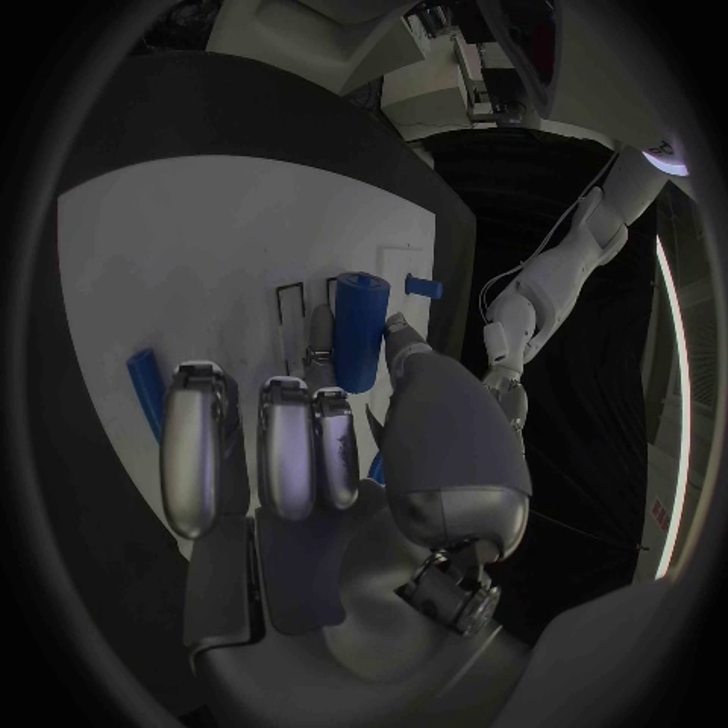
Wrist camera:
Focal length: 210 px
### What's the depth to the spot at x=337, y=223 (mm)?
149 mm

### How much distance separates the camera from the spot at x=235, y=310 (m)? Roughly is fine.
0.11 m

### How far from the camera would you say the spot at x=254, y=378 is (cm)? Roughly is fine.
12 cm

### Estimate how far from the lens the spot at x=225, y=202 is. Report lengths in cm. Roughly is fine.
9 cm

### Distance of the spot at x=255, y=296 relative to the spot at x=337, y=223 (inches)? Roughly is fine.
3 in

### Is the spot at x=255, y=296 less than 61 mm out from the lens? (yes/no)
no

